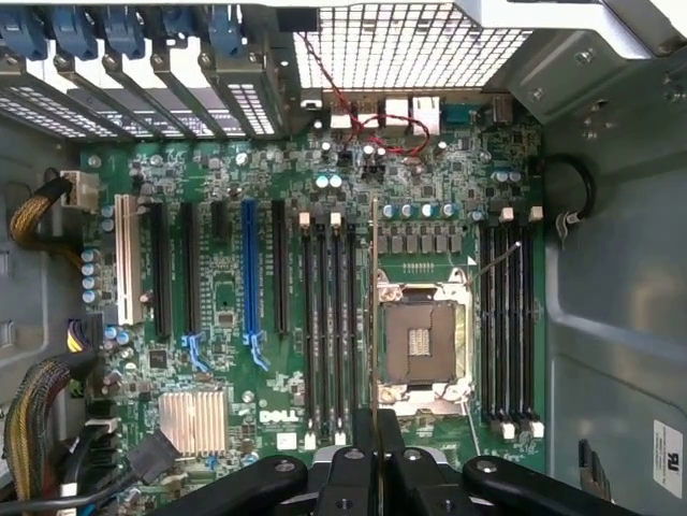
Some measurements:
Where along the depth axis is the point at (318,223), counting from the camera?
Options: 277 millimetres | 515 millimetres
277 millimetres
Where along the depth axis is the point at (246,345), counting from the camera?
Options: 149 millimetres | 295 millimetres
295 millimetres
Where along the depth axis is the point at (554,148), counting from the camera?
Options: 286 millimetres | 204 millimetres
286 millimetres
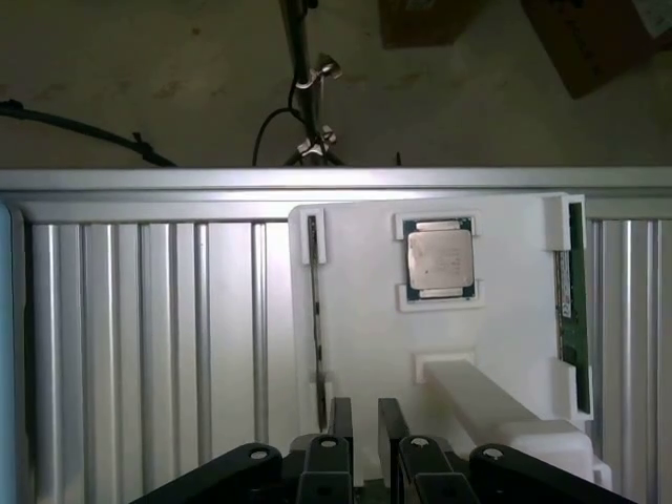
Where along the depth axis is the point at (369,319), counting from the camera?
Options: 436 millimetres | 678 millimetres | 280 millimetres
280 millimetres
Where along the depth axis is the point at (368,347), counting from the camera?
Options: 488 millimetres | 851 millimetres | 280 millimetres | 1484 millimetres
280 millimetres
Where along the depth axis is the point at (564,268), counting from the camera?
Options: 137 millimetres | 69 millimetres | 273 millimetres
273 millimetres
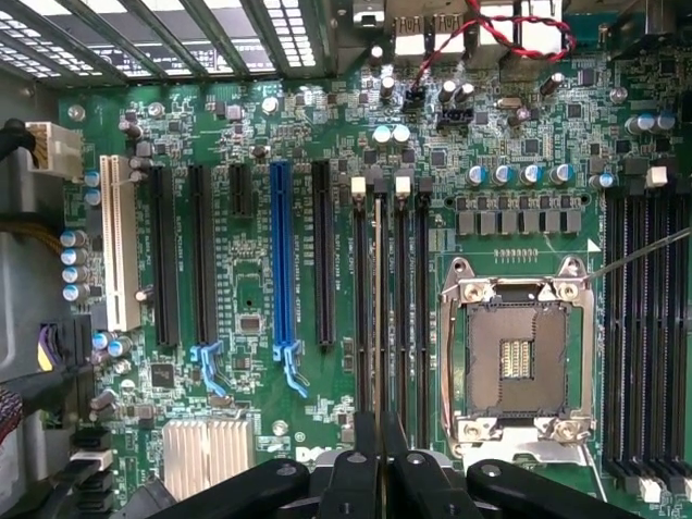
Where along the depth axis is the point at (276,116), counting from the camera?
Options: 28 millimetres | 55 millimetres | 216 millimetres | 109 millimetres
216 millimetres
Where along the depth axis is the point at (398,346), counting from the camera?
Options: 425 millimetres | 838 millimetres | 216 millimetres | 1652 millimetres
216 millimetres
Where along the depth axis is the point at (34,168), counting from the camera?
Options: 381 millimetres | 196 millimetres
196 millimetres
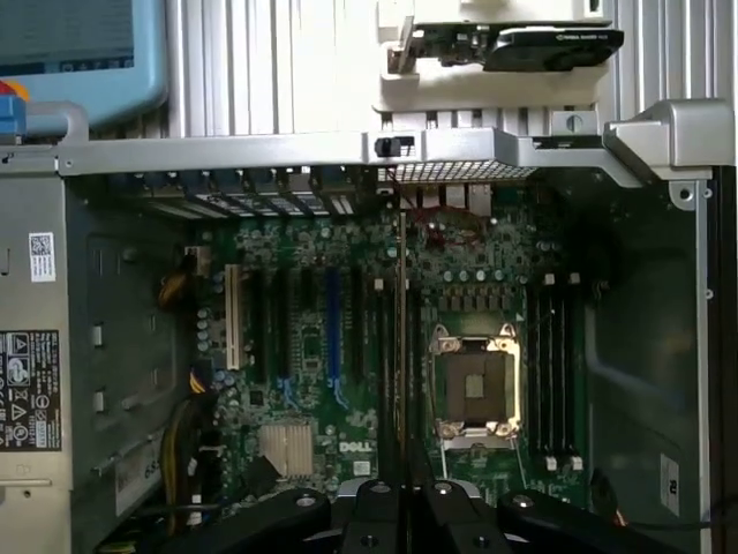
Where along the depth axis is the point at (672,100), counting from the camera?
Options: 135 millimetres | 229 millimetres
229 millimetres
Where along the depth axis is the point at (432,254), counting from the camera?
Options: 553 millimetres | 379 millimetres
379 millimetres
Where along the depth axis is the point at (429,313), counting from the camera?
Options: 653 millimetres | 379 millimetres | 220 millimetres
379 millimetres
